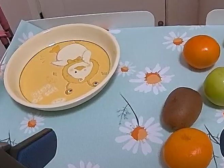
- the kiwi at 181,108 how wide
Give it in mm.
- 49 mm.
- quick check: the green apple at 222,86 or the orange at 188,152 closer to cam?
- The orange.
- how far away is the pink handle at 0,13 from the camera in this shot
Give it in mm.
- 576 mm.
